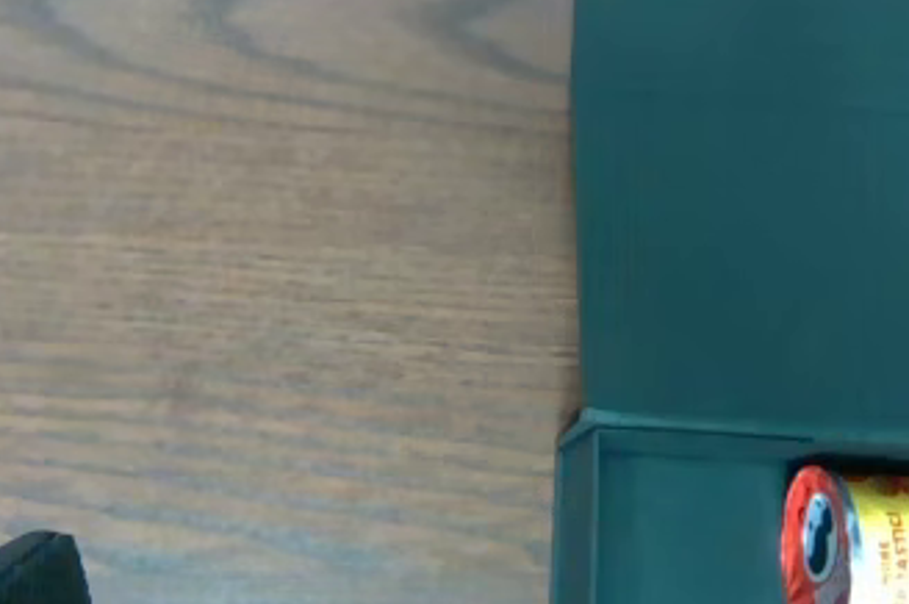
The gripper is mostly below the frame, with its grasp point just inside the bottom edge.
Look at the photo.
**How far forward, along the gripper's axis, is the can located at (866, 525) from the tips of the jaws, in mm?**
168

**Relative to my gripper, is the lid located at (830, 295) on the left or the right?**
right

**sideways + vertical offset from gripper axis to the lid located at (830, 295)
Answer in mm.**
right 128 / down 88

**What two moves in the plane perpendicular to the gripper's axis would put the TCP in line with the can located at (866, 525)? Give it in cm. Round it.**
right 13 / down 14

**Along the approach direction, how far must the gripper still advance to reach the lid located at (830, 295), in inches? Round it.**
9

